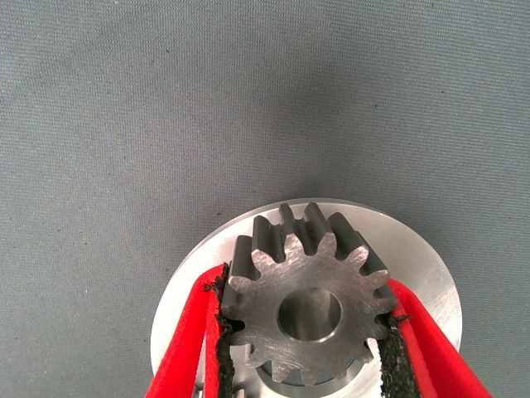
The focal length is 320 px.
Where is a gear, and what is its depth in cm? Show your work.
Position in the image: (308, 292)
Endpoints: (238, 344), (368, 246)
Size in the image = √((368 - 238)² + (344 - 246)²) = 163 px
Actual size ≈ 3.9 cm
Distance from the camera = focal length × actual size / size in the image = 320 × 3.9 / 163 = 7.7 cm
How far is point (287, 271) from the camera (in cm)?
7.4
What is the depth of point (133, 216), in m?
0.124
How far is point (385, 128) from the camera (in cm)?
12.3
